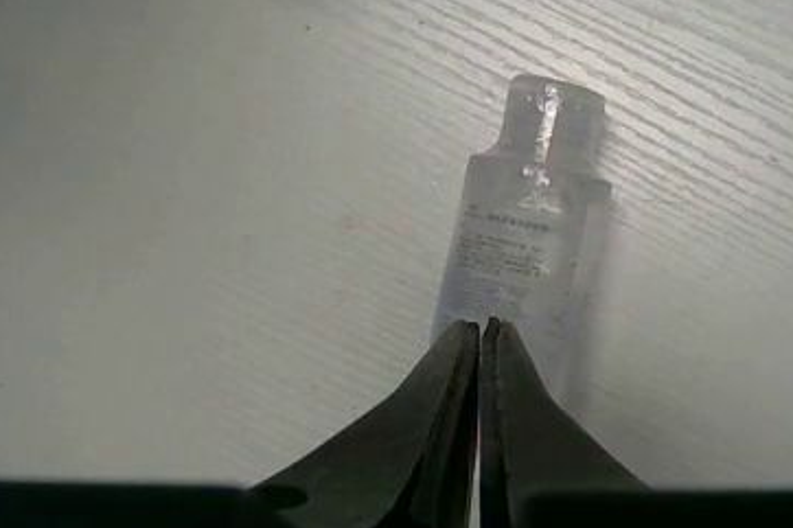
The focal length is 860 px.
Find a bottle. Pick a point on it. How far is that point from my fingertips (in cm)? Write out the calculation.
Where the fingertips would meet: pixel (481, 343), depth ~ 14.9 cm
Bottle: pixel (533, 211), depth ~ 22.6 cm
Ahead = object depth - fingertip depth = 22.6 - 14.9 = 7.7 cm
Right of the fingertips ~ 1.0 cm
Down from the fingertips ~ -2.6 cm
Straight-line distance = sqrt(ahead**2 + right**2 + down**2) = sqrt(7.7**2 + 1.0**2 + (-2.6)**2) = 8.2 cm
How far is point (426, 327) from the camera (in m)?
0.27
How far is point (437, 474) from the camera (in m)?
0.09
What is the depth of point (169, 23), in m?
0.28
